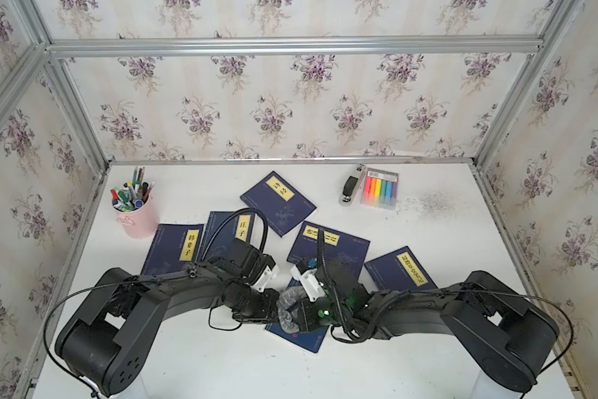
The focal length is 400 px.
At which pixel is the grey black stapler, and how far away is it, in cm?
(350, 190), 111.3 cm
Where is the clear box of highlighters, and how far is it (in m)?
(380, 188), 1.158 m
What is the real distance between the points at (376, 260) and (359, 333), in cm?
34.0
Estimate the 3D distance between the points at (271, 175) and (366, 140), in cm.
32.7
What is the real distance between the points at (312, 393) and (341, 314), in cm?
21.8
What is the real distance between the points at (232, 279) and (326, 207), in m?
0.483
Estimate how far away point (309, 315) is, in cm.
81.0
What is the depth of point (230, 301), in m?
0.713
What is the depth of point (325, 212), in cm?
111.0
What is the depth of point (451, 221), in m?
1.109
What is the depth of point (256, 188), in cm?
115.7
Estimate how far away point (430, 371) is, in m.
0.845
